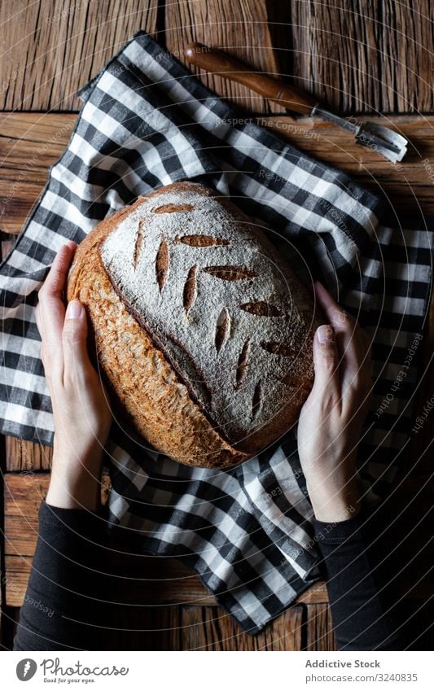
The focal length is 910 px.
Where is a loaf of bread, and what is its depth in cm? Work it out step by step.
Pixel: (196, 324)
Edge pixels: (138, 199), (255, 451)
Apparent span = sqrt((255 - 138)^2 + (451 - 199)^2) = 278 px
True span: about 22.5 cm
Distance = focal length * true span / apparent span = 910 * 22.5 / 278 = 73.7 cm
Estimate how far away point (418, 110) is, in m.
0.836
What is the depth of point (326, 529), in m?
0.807
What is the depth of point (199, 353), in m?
0.733
